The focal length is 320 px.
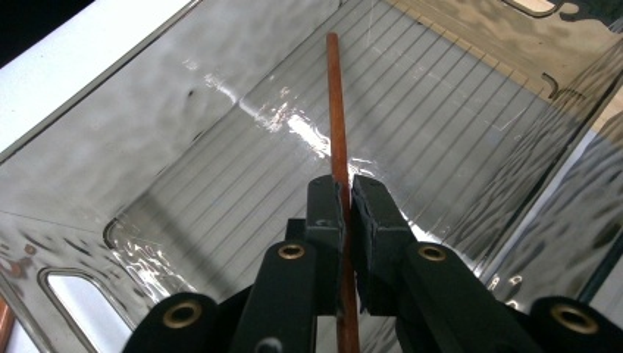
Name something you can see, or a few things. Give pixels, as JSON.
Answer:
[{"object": "brown chopstick", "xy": [335, 111]}]

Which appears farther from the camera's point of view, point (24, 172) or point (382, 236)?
point (24, 172)

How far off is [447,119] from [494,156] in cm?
3.4

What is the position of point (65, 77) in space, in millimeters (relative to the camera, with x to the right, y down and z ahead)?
(-175, -72, 225)

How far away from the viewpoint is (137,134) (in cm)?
16.2

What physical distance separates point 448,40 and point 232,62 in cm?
14.1

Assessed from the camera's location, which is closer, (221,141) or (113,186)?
(113,186)

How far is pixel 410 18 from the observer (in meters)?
0.22

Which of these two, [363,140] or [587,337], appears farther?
[363,140]

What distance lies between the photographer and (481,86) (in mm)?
198

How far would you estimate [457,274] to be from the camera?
0.06 metres

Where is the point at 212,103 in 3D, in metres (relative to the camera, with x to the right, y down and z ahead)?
(-0.058, -0.044, 0.189)

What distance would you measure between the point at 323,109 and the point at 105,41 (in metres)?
0.17

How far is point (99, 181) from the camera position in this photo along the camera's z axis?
0.531ft

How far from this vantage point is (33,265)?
121 millimetres

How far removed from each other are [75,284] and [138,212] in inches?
1.96

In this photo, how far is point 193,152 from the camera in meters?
0.20

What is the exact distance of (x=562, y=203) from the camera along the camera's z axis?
0.17 metres
